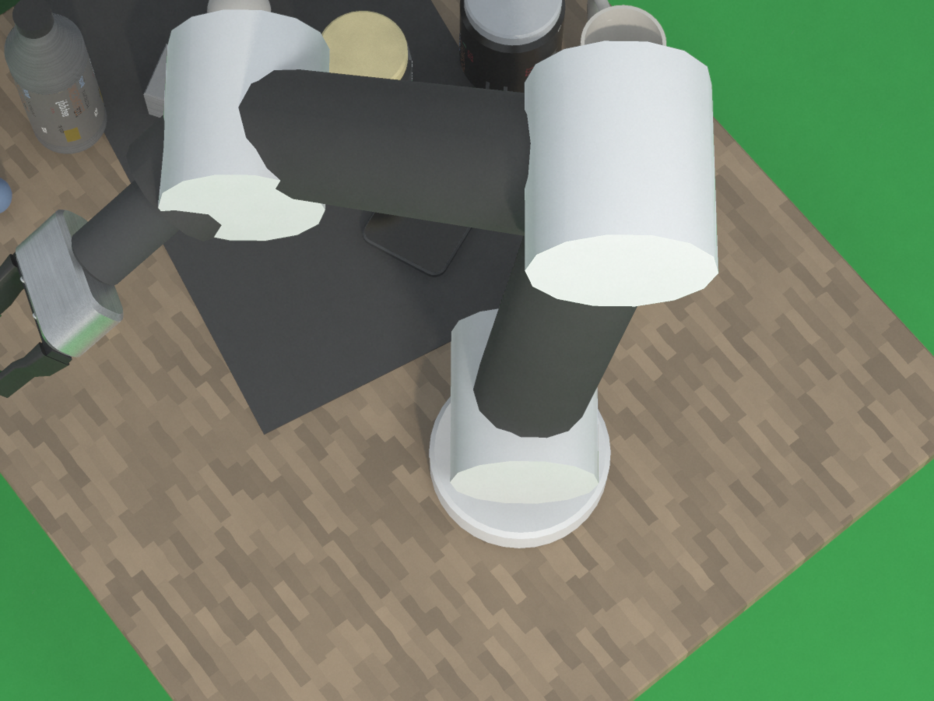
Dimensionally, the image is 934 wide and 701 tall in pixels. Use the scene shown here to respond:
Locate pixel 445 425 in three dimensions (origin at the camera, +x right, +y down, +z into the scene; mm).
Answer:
(-17, 60, 1810)

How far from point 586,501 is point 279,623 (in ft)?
0.85

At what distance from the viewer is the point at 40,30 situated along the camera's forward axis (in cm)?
175.8

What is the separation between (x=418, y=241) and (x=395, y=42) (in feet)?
0.58

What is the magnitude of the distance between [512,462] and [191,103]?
356 millimetres

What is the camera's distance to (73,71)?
180.8cm

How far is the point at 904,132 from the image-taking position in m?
2.87

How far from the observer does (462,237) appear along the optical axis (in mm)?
1893

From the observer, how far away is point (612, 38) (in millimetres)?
1907

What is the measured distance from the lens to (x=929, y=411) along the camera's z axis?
6.084ft

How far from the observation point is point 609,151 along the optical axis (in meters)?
1.26

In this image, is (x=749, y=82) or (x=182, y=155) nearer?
(x=182, y=155)

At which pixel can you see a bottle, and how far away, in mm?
(54,79), 1802 mm

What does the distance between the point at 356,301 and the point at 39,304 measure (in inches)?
14.89

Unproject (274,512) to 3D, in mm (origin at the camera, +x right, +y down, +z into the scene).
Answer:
(-154, 129, 1821)

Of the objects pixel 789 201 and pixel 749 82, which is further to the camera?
pixel 749 82

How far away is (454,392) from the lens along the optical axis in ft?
5.57

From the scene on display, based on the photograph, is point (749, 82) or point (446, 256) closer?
point (446, 256)
